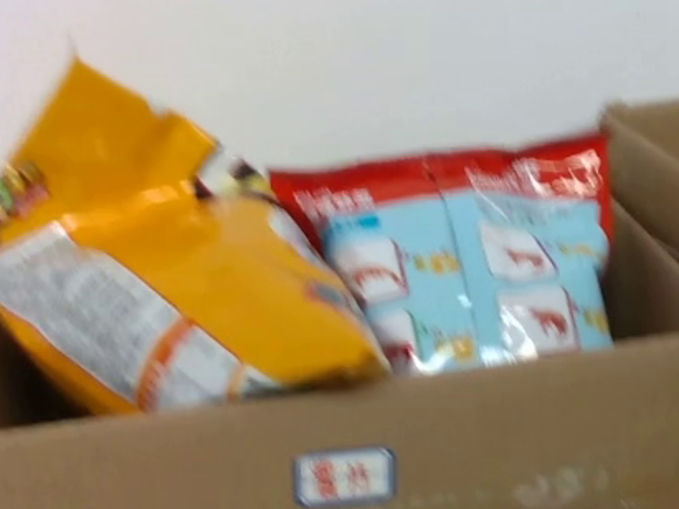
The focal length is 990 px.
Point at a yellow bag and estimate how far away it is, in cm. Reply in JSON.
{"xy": [154, 296], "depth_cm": 37.8}
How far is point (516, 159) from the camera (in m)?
0.47
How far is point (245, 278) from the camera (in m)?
0.38
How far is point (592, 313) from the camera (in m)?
0.45
